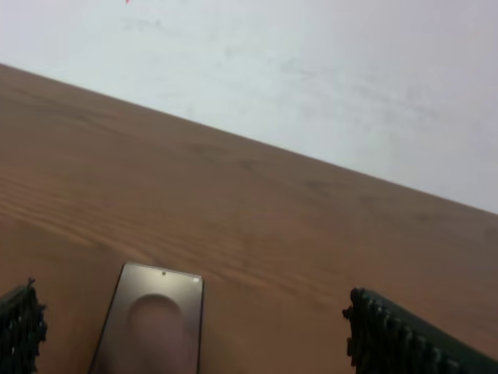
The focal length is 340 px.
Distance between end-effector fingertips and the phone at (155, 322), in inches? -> 8.1
